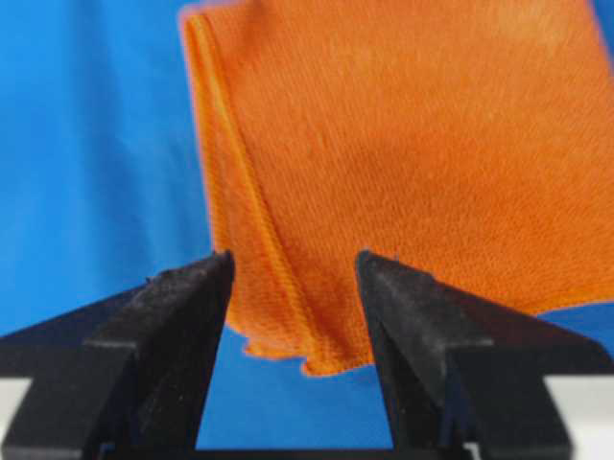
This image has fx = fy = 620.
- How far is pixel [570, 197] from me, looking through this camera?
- 22.6cm
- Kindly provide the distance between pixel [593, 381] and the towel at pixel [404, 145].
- 16.7cm
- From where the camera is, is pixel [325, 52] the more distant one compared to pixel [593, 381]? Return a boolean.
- True
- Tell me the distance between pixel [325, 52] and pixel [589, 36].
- 10.0cm
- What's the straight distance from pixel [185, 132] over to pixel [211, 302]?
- 13.8cm
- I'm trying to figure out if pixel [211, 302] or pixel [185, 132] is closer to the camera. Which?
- Pixel [211, 302]
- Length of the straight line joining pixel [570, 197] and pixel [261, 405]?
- 13.7cm
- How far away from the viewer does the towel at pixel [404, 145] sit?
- 23.6cm
